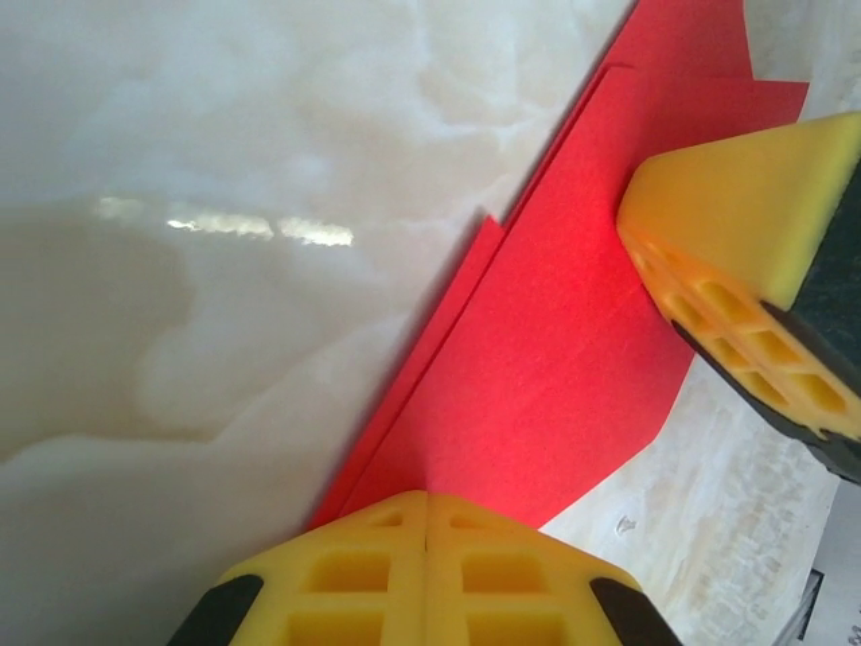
the thin bright red paper sheet at (542, 373) left or right of hand ... right
TCP approach offset of the thin bright red paper sheet at (542, 373) (inches) ... 1.0
the thin bright red paper sheet at (542, 373) vertical misalignment, end effector frame (inches) ... 0.6 up
